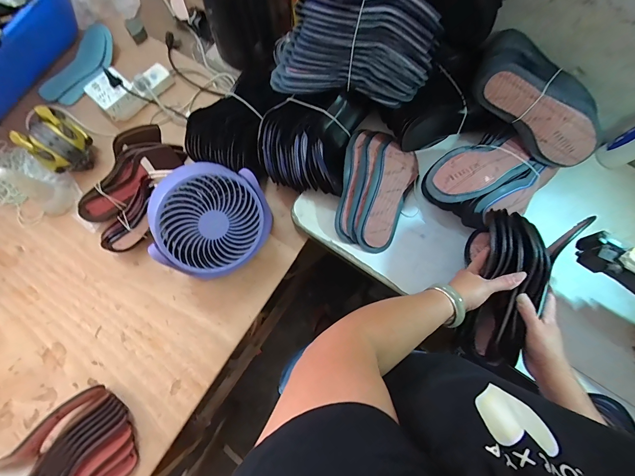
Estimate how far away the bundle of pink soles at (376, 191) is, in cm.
63.3
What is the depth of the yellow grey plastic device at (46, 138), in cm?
68.5
